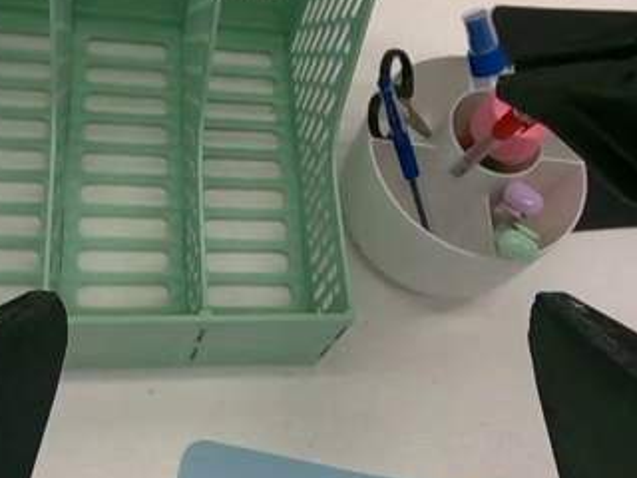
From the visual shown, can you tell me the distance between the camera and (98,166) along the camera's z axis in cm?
52.1

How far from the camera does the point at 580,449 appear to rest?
12.1cm

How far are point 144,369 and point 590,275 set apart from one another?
1.093 feet

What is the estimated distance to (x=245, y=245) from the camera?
52.2 centimetres

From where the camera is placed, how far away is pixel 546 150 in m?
0.511

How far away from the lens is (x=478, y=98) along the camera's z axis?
1.558ft

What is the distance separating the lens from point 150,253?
1.660 feet

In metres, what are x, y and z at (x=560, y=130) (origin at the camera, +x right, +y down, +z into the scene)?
(0.101, -0.045, 0.322)

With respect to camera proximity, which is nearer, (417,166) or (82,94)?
(417,166)

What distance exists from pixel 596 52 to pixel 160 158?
32.5 centimetres

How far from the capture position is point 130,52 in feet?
1.847

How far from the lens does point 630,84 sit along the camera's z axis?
0.861ft

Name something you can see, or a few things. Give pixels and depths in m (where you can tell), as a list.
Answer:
- cup (452,259): 0.468 m
- rack (62,28)
- red pen (480,148): 0.446 m

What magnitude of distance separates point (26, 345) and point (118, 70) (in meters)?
0.454

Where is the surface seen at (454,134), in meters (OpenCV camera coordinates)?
(0.083, -0.063, 0.470)

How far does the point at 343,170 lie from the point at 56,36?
207 millimetres

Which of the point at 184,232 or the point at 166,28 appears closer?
the point at 184,232

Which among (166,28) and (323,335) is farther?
(166,28)
